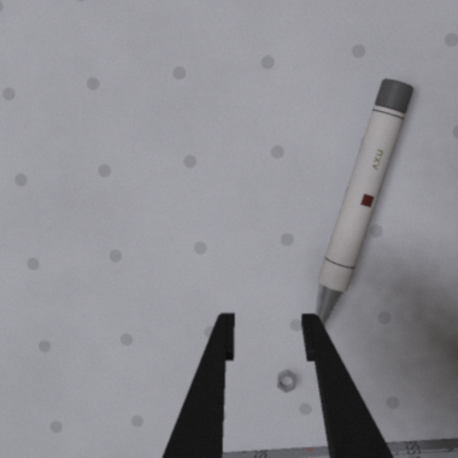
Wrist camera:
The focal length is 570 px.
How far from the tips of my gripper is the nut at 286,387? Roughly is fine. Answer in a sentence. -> From the end effector fingertips to the nut at 286,387 it is 0.14 m.
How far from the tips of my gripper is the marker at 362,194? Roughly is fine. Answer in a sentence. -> From the end effector fingertips to the marker at 362,194 it is 0.11 m.
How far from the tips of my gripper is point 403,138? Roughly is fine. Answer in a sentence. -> From the end effector fingertips to point 403,138 it is 0.14 m.
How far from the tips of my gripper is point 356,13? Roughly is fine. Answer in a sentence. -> From the end effector fingertips to point 356,13 it is 0.17 m.
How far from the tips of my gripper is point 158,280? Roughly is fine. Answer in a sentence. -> From the end effector fingertips to point 158,280 it is 0.14 m.
